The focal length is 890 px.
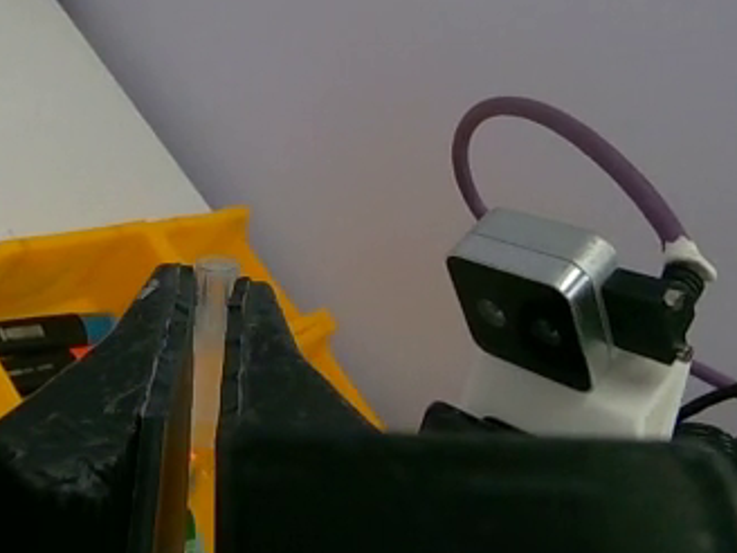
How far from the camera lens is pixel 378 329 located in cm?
86.4

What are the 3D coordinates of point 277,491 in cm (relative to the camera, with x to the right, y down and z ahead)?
(-0.3, 0.8, 3.4)

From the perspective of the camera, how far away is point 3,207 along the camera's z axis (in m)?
0.633

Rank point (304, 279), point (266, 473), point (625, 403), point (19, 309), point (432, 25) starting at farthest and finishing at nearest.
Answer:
point (304, 279)
point (432, 25)
point (19, 309)
point (625, 403)
point (266, 473)

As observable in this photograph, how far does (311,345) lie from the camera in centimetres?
72.2

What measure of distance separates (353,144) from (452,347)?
209 mm

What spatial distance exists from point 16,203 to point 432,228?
372 millimetres

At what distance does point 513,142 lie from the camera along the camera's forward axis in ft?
2.576

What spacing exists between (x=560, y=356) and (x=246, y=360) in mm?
165

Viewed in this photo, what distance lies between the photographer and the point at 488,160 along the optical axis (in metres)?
0.795

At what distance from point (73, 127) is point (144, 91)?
0.542ft

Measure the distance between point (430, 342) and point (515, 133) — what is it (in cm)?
20.8

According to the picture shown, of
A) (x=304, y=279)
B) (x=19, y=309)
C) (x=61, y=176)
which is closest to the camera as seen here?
(x=19, y=309)

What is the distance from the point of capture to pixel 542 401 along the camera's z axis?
26.6 cm

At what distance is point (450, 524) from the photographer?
3.4 centimetres

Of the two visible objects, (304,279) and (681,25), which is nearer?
(681,25)

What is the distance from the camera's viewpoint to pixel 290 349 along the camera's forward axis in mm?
110

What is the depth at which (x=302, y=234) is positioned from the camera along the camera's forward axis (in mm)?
877

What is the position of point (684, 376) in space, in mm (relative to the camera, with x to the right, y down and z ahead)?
(86, 27, 260)

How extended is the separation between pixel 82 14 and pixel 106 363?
0.939m

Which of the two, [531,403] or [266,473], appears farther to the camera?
[531,403]

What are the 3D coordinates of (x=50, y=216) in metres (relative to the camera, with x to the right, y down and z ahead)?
(-0.250, -0.046, 0.670)
